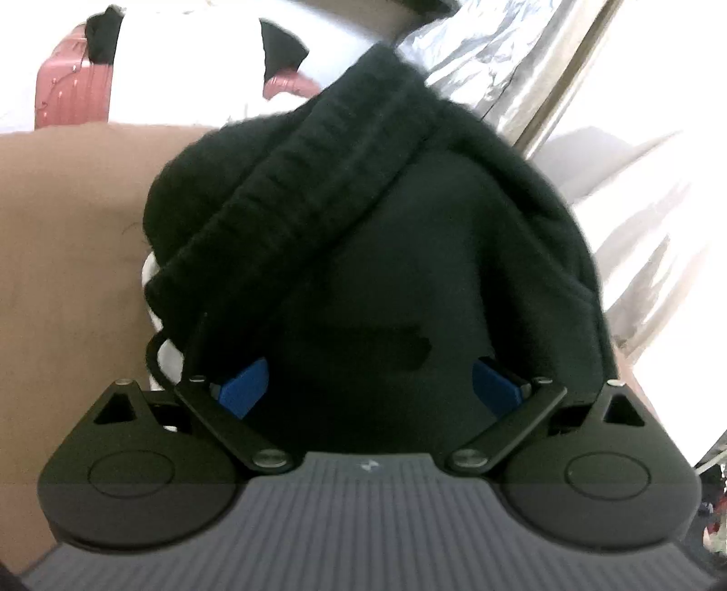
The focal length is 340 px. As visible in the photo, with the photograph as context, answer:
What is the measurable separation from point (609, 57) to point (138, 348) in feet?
4.732

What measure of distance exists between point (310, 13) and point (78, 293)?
28.50 inches

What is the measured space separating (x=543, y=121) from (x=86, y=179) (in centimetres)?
114.2

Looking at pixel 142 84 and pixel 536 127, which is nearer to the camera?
pixel 142 84

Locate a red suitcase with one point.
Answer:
(67, 95)

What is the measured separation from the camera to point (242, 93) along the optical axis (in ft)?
1.180

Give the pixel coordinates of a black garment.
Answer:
(364, 227)

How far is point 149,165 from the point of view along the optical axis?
250mm

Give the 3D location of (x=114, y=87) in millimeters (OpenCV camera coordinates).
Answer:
(-290, -238, 255)

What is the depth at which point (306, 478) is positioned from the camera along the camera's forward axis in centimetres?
5.7

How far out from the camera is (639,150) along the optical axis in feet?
2.029

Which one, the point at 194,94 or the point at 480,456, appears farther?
the point at 194,94

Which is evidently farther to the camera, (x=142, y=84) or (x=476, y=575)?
(x=142, y=84)

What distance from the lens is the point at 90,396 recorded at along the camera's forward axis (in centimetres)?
12.9

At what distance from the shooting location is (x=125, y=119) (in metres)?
0.288

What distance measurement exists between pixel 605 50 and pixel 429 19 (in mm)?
745

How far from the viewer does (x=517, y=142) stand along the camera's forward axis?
3.071 ft

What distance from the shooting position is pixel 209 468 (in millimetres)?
56

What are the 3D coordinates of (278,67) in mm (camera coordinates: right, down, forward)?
(-133, -341, 420)
